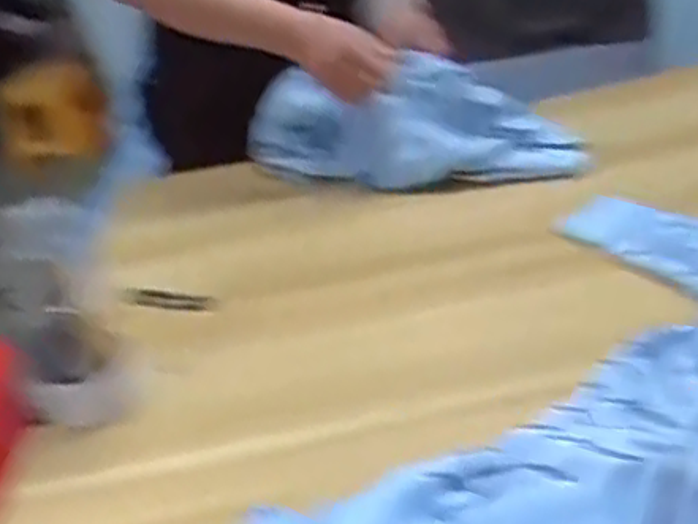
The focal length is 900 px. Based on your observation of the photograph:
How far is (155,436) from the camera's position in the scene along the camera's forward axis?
73.4cm

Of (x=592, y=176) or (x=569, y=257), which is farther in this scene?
(x=592, y=176)

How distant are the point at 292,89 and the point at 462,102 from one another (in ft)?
0.64

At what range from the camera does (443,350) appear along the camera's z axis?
0.72 m

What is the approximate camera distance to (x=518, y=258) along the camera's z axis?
2.880 feet

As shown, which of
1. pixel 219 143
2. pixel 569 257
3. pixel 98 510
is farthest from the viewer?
pixel 219 143

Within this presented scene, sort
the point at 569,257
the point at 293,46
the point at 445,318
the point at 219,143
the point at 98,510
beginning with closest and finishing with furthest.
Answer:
the point at 98,510 → the point at 445,318 → the point at 569,257 → the point at 293,46 → the point at 219,143

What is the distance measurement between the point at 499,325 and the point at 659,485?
34.9 cm

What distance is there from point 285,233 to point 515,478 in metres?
0.47

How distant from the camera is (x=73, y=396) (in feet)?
2.47

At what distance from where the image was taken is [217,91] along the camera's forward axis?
1045 mm

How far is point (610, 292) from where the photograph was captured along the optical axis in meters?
0.80

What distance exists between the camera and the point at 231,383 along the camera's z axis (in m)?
0.72

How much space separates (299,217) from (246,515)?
0.41 meters

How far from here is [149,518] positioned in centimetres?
64.3

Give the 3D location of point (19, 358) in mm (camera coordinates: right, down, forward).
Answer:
(-273, 80, 752)

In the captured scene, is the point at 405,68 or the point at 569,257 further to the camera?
the point at 405,68

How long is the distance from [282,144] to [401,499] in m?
0.60

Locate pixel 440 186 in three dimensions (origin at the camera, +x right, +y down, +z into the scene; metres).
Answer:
(0.112, -0.093, 1.091)

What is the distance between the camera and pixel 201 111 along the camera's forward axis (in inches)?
42.97

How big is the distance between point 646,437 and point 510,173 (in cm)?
51.4

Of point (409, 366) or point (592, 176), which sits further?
point (592, 176)

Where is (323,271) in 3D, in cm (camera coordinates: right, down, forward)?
(-2.7, 1.0, 96.1)
